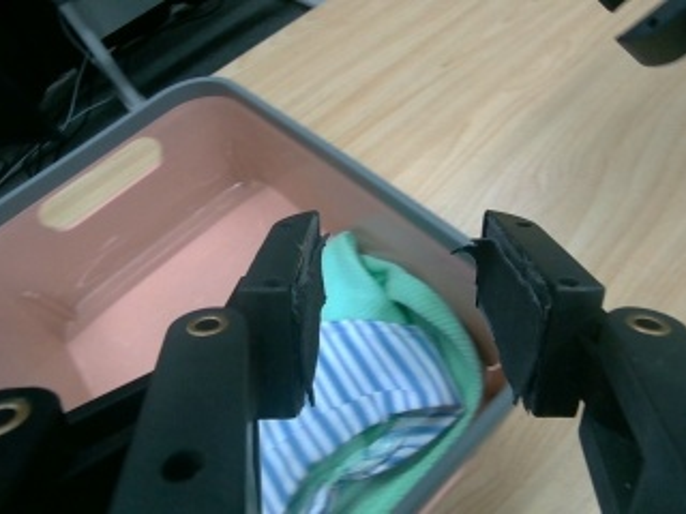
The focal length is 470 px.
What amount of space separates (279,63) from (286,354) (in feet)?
1.371

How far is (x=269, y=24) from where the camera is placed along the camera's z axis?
1774 millimetres

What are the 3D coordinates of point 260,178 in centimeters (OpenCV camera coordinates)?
(-6.1, -5.8, 35.1)

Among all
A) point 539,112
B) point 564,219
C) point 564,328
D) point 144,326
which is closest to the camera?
point 564,328

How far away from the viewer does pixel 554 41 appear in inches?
14.56

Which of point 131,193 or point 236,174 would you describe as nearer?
point 131,193

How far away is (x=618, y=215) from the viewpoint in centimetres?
27.1

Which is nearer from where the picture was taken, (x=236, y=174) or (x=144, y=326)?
(x=144, y=326)

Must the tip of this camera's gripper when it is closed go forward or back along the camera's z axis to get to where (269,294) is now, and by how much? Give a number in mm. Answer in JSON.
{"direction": "back", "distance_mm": 31}

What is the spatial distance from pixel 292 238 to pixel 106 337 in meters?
0.259

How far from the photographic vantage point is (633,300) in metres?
0.241

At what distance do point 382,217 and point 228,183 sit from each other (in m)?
0.166

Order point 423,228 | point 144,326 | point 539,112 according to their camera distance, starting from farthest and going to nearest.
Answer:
point 539,112 → point 144,326 → point 423,228

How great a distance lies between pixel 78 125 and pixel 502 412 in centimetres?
189.9

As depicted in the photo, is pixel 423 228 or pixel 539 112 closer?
pixel 423 228

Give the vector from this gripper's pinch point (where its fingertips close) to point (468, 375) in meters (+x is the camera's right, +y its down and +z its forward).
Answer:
(0.044, 0.055, 0.107)

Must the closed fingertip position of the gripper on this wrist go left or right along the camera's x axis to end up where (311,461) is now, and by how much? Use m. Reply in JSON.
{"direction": "left", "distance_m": 0.029}

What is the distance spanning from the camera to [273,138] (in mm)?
278

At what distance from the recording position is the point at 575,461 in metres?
0.209

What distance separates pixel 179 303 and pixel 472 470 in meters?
0.205

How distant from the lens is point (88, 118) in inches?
66.72

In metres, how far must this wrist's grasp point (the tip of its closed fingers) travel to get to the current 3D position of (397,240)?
0.122

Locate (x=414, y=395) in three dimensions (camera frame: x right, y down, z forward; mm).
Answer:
(34, 64, 214)

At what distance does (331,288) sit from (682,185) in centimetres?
22.2

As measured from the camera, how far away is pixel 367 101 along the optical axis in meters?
0.383

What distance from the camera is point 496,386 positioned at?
0.213 m

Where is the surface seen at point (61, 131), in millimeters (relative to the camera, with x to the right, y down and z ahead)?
(-943, -421, 1607)
